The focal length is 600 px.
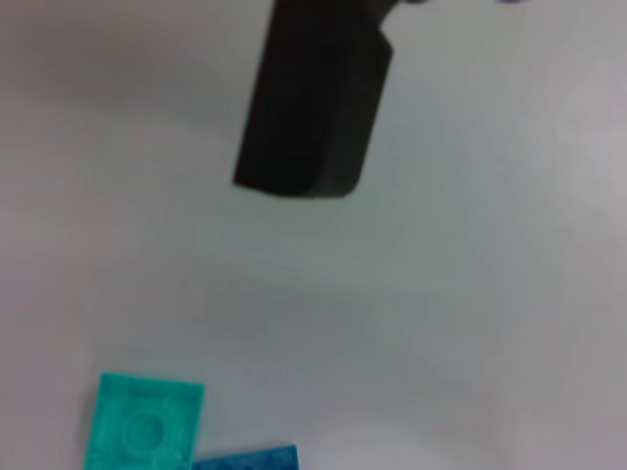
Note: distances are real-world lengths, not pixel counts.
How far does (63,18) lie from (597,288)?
0.219 meters

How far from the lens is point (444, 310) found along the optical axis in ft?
0.684

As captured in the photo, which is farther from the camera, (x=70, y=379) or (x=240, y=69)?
(x=240, y=69)

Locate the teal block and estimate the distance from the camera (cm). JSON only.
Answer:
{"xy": [147, 425], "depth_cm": 18.3}

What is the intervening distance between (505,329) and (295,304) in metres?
0.073

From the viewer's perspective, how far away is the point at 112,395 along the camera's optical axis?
18.4 cm

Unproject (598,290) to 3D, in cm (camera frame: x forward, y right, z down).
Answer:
(21.5, 10.4, 1.8)

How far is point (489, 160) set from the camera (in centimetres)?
22.4

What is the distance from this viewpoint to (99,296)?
20.0cm

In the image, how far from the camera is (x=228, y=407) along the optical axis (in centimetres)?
19.5

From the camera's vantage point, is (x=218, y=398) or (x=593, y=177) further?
(x=593, y=177)

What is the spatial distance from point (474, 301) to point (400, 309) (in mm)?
27

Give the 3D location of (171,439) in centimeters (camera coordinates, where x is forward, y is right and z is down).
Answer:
(18.3, -4.1, 6.1)

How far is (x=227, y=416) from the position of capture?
0.637 feet

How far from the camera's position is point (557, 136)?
22.9cm

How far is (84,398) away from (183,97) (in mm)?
110

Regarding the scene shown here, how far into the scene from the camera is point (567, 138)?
0.229m
